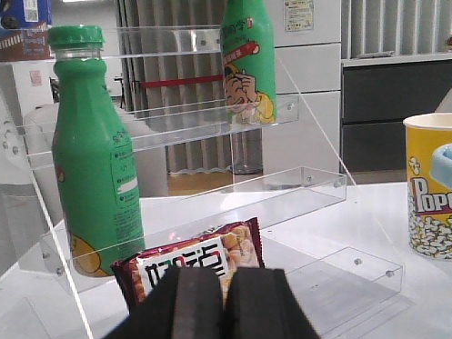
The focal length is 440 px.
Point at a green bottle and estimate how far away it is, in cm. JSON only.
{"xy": [93, 143], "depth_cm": 35.4}
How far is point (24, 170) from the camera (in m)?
0.41
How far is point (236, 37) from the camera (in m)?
0.52
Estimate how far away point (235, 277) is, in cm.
10.7
